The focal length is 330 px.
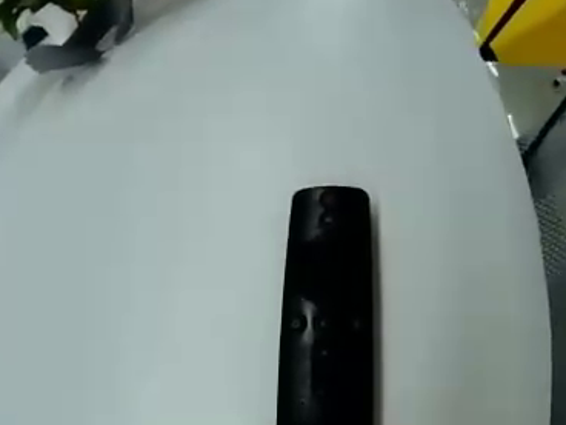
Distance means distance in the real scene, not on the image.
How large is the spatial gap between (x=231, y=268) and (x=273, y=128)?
9.6 cm

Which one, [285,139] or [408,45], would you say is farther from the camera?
[408,45]

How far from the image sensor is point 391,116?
0.196m

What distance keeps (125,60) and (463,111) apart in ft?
1.170

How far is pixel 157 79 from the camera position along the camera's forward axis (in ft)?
0.904

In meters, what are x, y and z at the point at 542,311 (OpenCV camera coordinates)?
(0.125, 0.041, 0.115)

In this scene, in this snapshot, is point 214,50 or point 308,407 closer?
point 308,407

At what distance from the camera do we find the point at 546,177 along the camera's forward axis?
15.0 cm

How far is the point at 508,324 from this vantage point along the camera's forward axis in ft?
0.380

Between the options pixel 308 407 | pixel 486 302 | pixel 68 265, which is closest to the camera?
pixel 308 407

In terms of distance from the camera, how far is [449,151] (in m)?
0.175

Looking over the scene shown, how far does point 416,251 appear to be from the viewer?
0.470 feet

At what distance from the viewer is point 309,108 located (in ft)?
0.687

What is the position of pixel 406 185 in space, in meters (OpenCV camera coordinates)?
(0.065, -0.016, 0.165)

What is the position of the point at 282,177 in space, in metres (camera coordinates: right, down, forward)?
(-0.001, -0.019, 0.179)

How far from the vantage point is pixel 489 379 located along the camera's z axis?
104 mm

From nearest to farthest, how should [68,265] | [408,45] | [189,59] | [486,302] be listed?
[486,302] → [68,265] → [408,45] → [189,59]

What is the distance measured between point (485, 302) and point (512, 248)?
0.120 feet

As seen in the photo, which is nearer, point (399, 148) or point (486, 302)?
point (486, 302)

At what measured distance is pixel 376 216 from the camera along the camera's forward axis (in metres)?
0.157

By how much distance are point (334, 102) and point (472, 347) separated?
6.69 inches

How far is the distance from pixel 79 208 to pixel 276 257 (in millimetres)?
155

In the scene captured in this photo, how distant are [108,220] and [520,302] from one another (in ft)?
0.779
